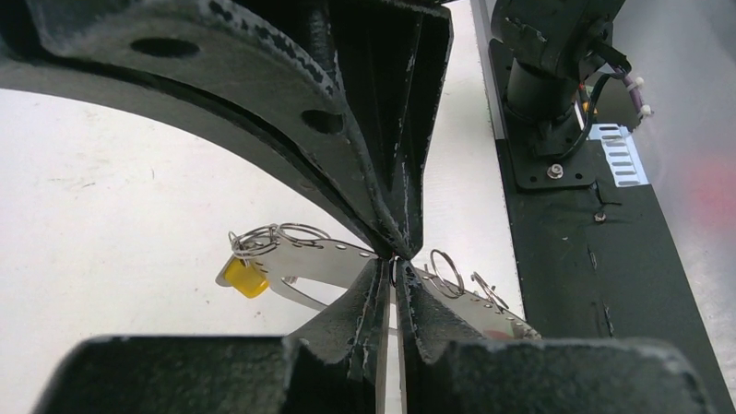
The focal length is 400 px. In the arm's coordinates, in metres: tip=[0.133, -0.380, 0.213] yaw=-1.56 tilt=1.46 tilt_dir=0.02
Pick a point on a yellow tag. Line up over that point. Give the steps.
Yellow tag: pixel (243, 277)
Going straight down, the gripper lands at: (392, 268)
Error right in the image ≈ -0.076 m
Error up in the image ≈ 0.016 m (as if seen from straight overhead; perspective puts the point's pixel below the landing spot)
Image right, in the arm's axes = (cos(yaw), sin(yaw)) = (cos(-1.56), sin(-1.56)) = (0.011, -1.000)
Image up, in the arm's axes = (-sin(yaw), cos(yaw)) = (1.000, 0.011)
Move = error right × image right + error up × image up = -0.076 × (0.011, -1.000) + 0.016 × (1.000, 0.011) = (0.015, 0.076) m
New position = tip + move = (0.133, -0.380) + (0.015, 0.076) = (0.148, -0.304) m
Distance to move = √(0.015² + 0.076²) = 0.077 m
Lined up before the move (within 0.02 m)? 0.077 ≥ 0.02, so no
